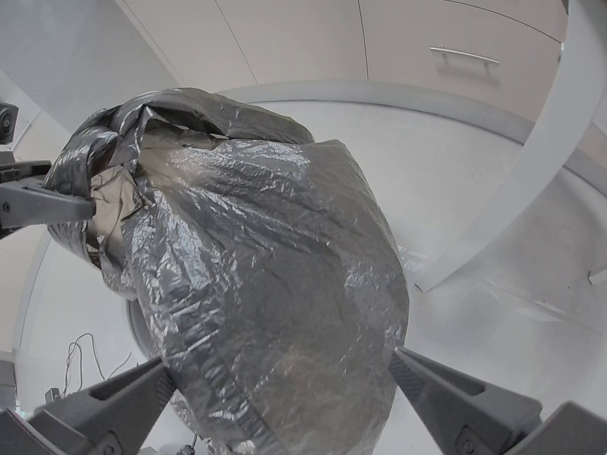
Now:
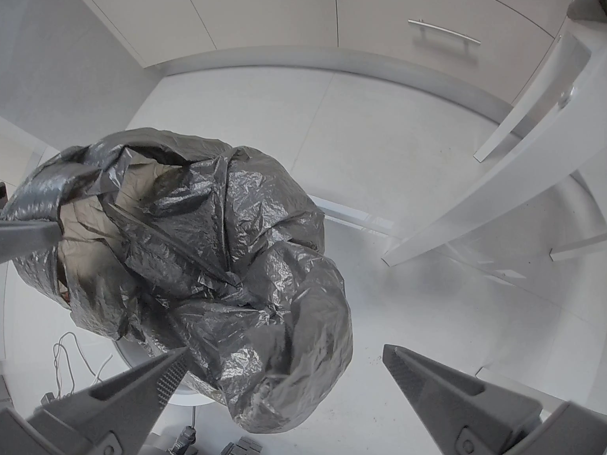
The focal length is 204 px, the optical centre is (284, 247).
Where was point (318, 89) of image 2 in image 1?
[351, 121]
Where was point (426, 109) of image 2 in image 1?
[456, 136]
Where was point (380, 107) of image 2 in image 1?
[411, 136]
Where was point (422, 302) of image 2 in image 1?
[459, 333]
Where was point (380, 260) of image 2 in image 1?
[414, 287]
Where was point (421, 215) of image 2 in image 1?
[456, 241]
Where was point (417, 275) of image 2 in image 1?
[454, 303]
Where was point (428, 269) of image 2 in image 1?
[464, 297]
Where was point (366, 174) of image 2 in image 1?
[399, 200]
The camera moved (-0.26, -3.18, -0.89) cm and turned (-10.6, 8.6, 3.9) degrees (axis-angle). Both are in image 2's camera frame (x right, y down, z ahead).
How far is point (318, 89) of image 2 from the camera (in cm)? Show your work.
Match in image 1: (351, 121)
Lens distortion: too large to triangulate
Depth ≈ 47.7 cm
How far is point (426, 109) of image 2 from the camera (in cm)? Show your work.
Match in image 1: (456, 136)
Lens distortion: too large to triangulate
Depth ≈ 40.0 cm
